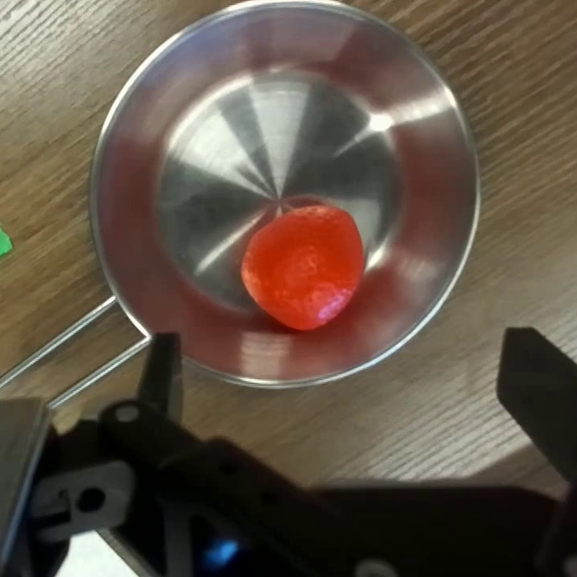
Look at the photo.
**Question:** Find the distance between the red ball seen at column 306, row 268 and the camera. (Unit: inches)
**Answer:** It's about 9.2 in away.

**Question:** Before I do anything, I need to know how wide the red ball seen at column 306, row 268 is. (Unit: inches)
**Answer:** Just about 2.0 in.

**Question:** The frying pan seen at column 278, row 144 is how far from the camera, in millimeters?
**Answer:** Looks like 232 mm.

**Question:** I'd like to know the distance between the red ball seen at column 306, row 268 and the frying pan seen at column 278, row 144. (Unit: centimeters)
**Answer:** Approximately 5.0 cm.

